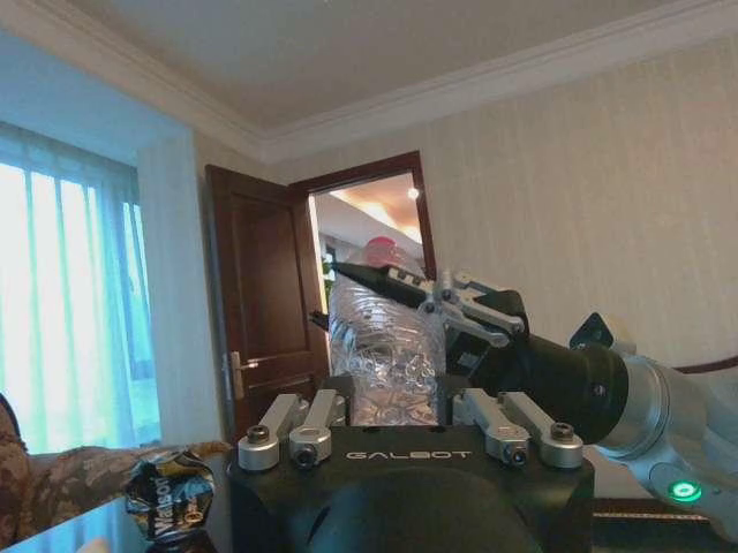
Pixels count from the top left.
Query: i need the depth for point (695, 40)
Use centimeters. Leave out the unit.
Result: 204.8
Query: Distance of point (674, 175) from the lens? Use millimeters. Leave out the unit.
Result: 2047
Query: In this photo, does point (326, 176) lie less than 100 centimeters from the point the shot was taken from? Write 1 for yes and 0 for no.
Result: 0
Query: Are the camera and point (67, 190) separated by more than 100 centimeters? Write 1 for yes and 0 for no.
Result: 1
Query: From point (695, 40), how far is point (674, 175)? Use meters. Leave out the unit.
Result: 0.620
